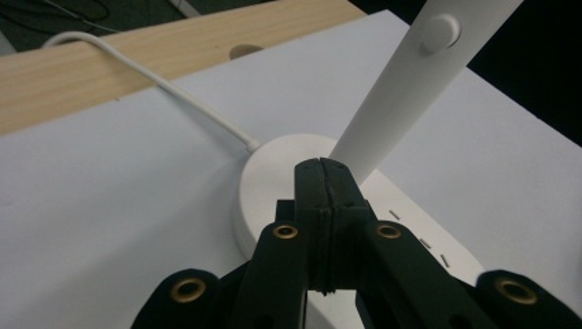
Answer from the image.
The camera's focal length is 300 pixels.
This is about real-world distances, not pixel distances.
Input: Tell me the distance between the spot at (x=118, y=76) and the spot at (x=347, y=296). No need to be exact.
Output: About 10 inches, straight-line.
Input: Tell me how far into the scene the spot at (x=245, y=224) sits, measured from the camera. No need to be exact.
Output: Around 6 inches.
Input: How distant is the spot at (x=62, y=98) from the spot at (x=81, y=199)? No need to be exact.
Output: Roughly 4 inches.
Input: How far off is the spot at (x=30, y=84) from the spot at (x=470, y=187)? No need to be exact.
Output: That's roughly 15 inches.
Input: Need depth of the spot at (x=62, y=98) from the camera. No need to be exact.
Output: The spot at (x=62, y=98) sits about 9 inches away.
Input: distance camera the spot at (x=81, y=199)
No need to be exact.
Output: Approximately 7 inches.
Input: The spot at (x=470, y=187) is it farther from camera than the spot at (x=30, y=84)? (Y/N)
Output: Y
